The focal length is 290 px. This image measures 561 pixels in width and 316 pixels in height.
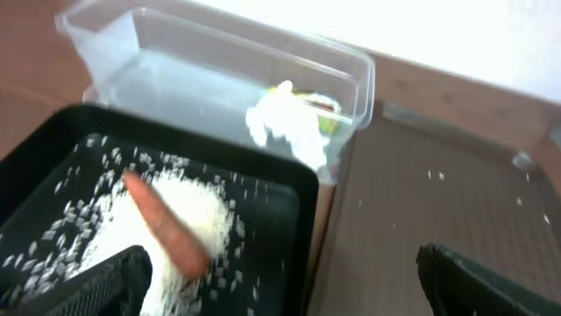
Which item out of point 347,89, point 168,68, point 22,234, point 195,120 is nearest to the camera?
point 22,234

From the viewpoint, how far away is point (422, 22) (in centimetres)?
53.1

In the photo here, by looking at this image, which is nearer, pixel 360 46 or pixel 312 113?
pixel 312 113

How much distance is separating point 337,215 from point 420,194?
0.121 metres

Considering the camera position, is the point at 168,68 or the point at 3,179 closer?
the point at 3,179

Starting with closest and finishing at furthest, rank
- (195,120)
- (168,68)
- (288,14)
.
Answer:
(168,68), (195,120), (288,14)

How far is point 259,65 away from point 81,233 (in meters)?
0.286

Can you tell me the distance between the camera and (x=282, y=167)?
0.307 m

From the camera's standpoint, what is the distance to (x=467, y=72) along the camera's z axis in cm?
58.9

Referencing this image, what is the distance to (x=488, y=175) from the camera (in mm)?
402

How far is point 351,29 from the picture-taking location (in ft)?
1.845

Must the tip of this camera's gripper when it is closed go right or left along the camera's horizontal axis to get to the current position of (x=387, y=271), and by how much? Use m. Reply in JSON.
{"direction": "right", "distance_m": 0.106}

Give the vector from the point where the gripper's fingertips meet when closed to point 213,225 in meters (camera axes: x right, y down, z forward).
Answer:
(-0.067, 0.032, 0.185)

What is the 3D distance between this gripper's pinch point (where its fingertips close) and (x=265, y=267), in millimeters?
182

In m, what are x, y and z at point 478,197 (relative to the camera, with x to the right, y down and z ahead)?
(0.257, 0.052, 0.371)

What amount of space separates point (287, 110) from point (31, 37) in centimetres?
40.9

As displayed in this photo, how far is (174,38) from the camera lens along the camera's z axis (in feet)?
1.311

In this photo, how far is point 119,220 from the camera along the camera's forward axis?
0.865ft

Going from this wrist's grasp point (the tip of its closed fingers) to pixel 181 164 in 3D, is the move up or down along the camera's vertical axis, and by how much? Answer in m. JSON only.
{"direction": "up", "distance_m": 0.027}

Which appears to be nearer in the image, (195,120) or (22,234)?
(22,234)

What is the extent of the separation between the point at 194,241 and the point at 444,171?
1.112 feet

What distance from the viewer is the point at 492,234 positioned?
33.8cm

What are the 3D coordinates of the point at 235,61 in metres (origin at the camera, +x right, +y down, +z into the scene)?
(-0.067, -0.137, 0.405)

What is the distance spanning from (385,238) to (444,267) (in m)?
0.242

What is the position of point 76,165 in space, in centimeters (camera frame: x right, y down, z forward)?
(-21.3, 0.7, 29.1)

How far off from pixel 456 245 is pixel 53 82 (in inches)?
20.94

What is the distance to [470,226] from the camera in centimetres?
34.0
